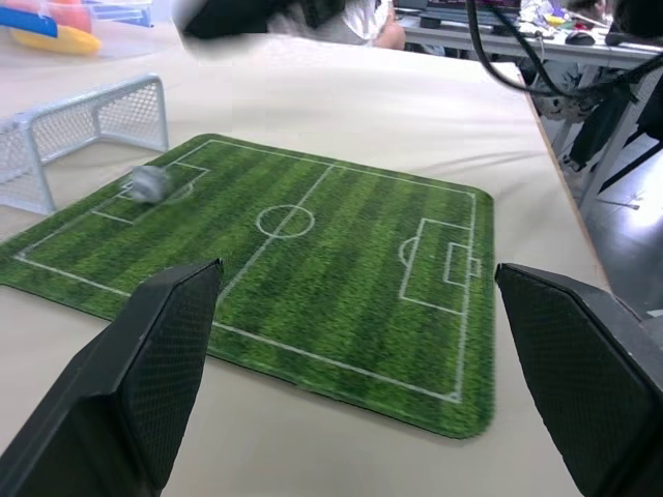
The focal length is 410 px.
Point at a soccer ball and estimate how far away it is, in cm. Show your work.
Pixel: (151, 184)
Endpoints: (132, 184), (166, 184)
Span in the image = 166 - 132 = 34 px
Actual span ~ 1.9 cm
Depth = focal length * actual span / span in the image = 410 * 1.9 / 34 = 22.9 cm
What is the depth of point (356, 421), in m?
0.141
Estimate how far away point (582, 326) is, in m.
0.069
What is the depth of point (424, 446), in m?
0.135
